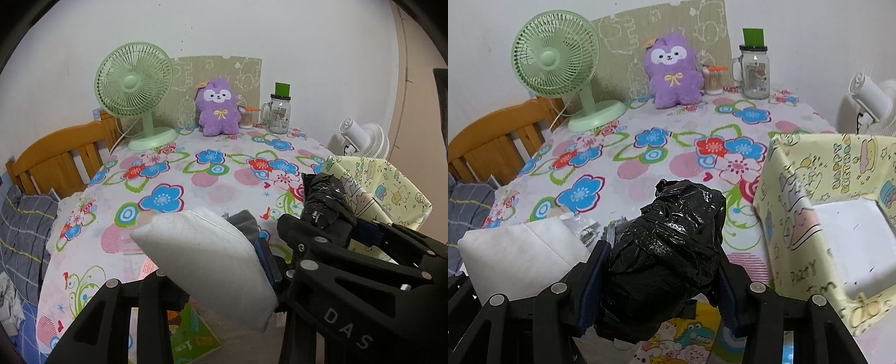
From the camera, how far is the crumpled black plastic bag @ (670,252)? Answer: ~8.9 centimeters
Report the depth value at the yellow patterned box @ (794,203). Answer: ~12.4 centimeters
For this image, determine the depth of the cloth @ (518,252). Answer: ~10.2 centimeters
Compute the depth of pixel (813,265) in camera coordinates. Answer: ~9.3 centimeters
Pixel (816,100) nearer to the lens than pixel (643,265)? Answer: no
